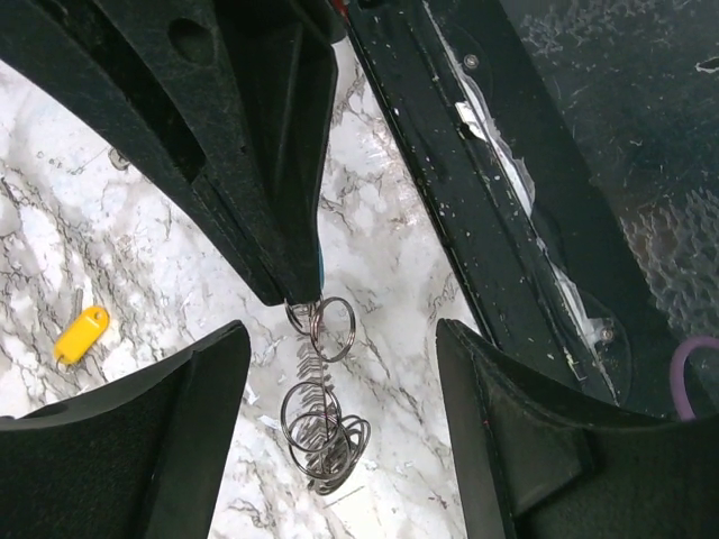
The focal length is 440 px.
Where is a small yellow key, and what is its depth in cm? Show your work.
Location: (91, 325)
Endpoints: (59, 360), (103, 309)
Apparent size = √((103 - 59)² + (360 - 309)²) = 67 px
True size ≈ 4.9 cm
Distance from the camera = focal length × true size / apparent size = 440 × 4.9 / 67 = 32.2 cm
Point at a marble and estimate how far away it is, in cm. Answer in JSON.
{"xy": [85, 225], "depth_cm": 34.7}
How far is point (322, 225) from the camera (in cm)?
34.4
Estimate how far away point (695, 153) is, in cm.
34.6
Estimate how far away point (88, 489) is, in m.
0.061
